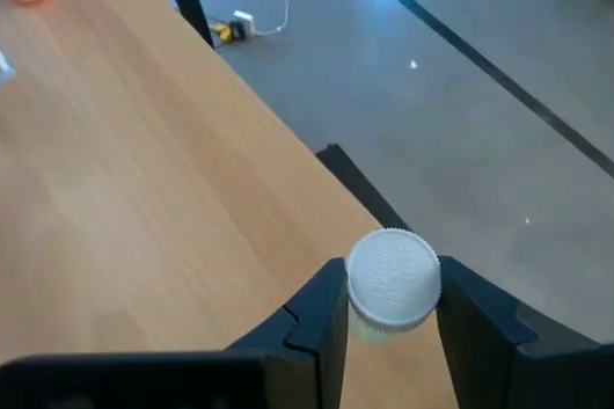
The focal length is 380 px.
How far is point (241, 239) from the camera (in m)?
0.185
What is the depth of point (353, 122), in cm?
151.0
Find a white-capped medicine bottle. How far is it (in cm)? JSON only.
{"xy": [392, 278], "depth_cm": 10.2}
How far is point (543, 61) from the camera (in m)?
1.787
